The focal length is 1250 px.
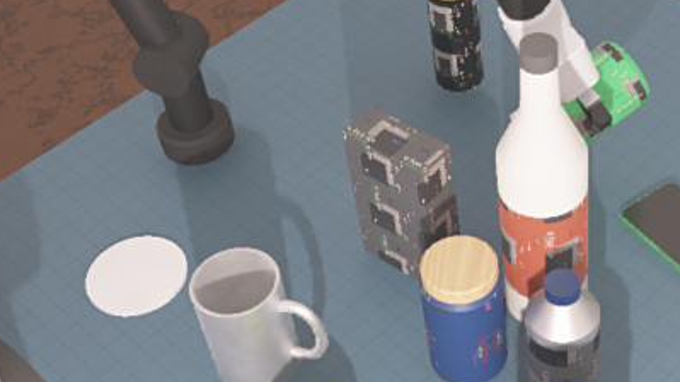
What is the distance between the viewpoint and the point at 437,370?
109.3cm

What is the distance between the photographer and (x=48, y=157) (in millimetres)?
1375

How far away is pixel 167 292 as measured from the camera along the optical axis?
3.979 ft

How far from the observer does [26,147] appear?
2.690 m

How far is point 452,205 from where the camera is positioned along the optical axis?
44.16 inches

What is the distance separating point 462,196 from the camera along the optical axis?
1.250 m

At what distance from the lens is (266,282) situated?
3.642 ft

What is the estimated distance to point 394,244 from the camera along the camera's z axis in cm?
116.9
